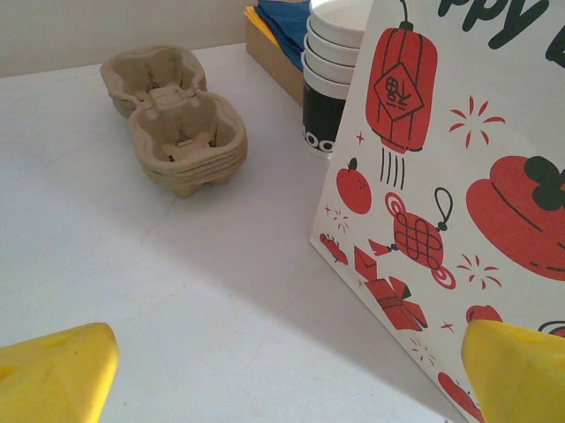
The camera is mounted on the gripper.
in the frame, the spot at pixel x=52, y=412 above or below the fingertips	below
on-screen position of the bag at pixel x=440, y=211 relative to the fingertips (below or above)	above
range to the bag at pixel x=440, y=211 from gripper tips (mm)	125
